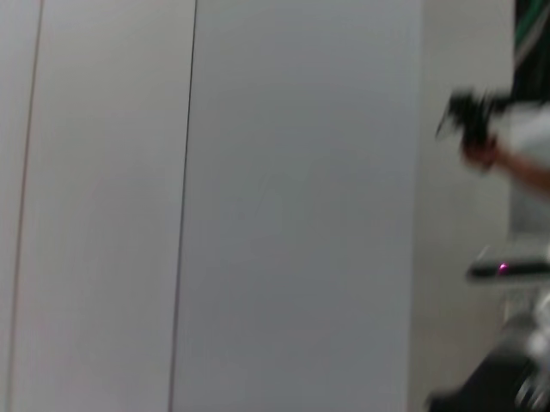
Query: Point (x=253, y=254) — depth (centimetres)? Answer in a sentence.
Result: In this image, the depth of point (x=253, y=254) is roughly 84.7 cm.
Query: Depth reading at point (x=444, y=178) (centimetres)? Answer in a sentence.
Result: In camera coordinates, point (x=444, y=178) has a depth of 166.6 cm.
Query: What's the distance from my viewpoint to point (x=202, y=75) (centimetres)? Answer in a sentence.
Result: The distance between the lens and point (x=202, y=75) is 88.7 cm.
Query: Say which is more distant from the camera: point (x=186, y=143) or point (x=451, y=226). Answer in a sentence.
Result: Between point (x=451, y=226) and point (x=186, y=143), the one that lies farther from the camera is point (x=451, y=226).
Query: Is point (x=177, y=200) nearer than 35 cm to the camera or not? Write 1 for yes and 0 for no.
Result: 0
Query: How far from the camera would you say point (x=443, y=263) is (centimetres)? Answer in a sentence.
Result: Along the camera's viewing axis, point (x=443, y=263) is 157.5 cm out.
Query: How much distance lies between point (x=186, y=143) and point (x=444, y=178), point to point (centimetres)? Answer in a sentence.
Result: The distance from point (x=186, y=143) to point (x=444, y=178) is 105.6 cm.
